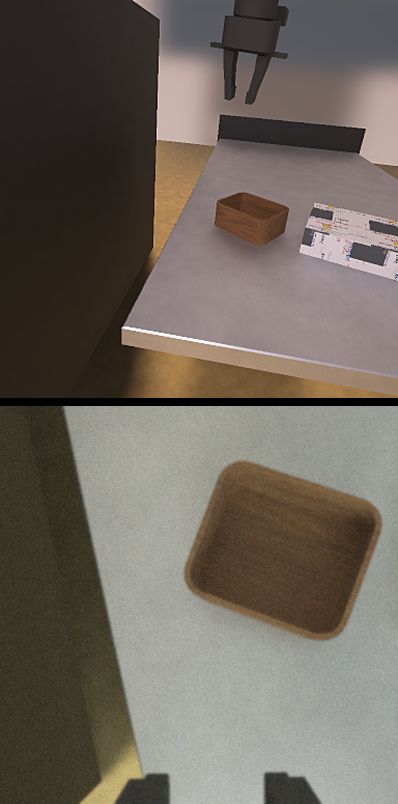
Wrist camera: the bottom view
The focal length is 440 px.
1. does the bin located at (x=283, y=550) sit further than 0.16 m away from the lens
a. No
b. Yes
b.
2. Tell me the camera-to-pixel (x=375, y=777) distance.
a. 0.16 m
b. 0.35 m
b.
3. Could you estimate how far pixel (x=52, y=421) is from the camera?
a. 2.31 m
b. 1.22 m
b.
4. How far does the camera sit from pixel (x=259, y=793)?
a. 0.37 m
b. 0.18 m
a.
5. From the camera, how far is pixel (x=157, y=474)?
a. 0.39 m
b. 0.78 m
a.
